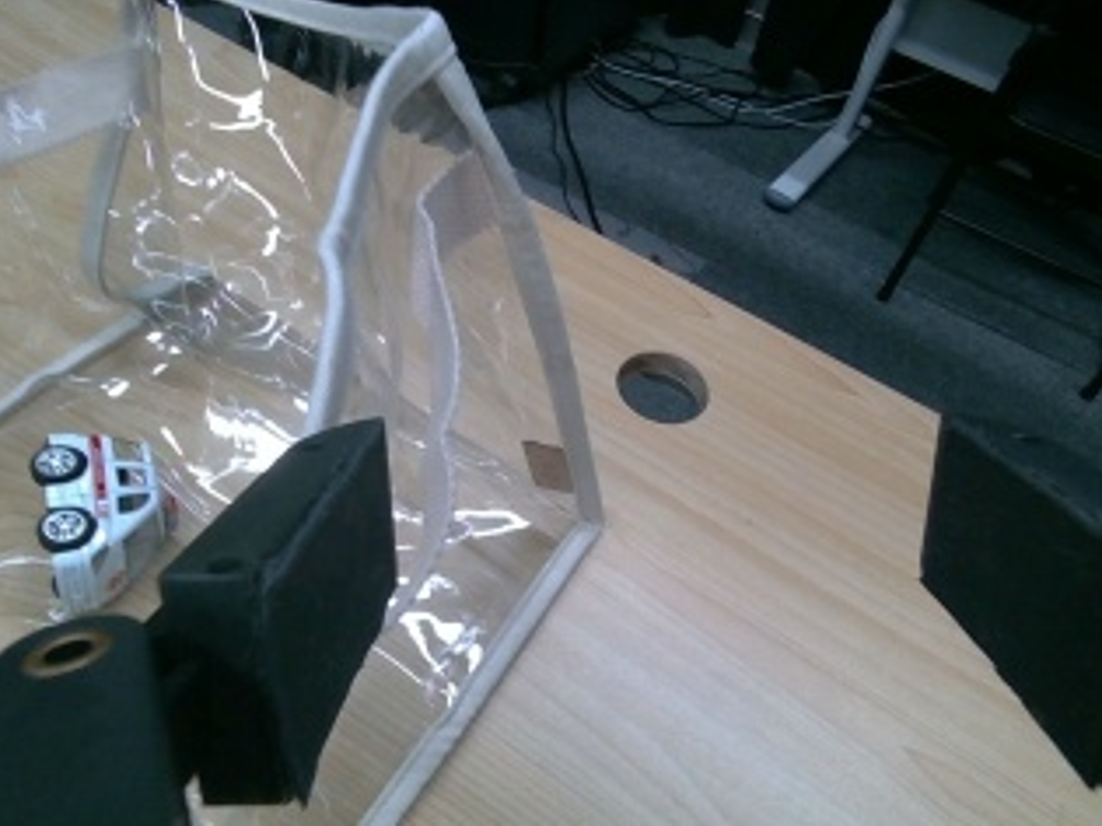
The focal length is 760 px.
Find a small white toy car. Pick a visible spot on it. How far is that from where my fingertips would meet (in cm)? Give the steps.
Where the fingertips would meet: pixel (657, 450), depth ≈ 11.2 cm
Small white toy car: pixel (106, 523), depth ≈ 26.2 cm
Forward = object depth - fingertip depth = 26.2 - 11.2 = 15.0 cm
Right of the fingertips ≈ -17.9 cm
Down from the fingertips ≈ 3.4 cm
Distance = √(forward² + right² + down²) = √(15.0² + (-17.9)² + 3.4²) = 23.6 cm
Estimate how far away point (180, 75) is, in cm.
32.4
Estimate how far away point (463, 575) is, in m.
0.317
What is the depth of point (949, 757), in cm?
30.4
